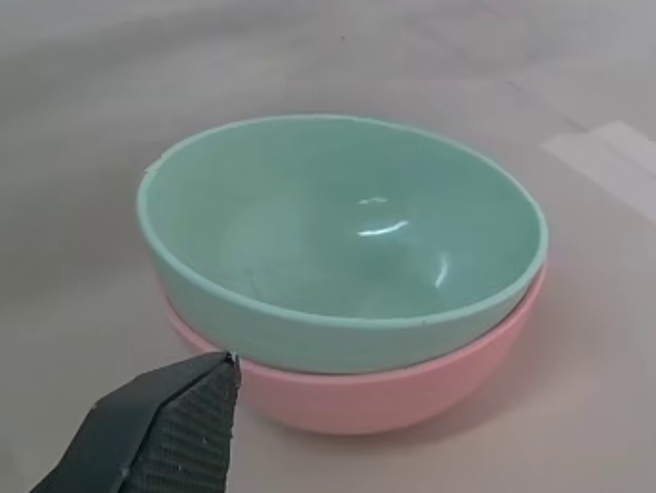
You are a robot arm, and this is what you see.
Question: depth check: the surface at x=421, y=172 vs the pink bowl at pixel x=369, y=387, which is farther
Answer: the surface at x=421, y=172

Question: what is distance of the surface at x=501, y=492 to the camera
Answer: 24.4 centimeters

Question: Check whether the distance from the camera to the surface at x=451, y=118 is below 27 centimeters. Yes or no?
Answer: no

Question: In this image, which is closer: the surface at x=613, y=349 or the surface at x=333, y=324?
Answer: the surface at x=333, y=324

Question: Please report the distance between the lens and the surface at x=582, y=423.
Answer: 26.3 centimeters

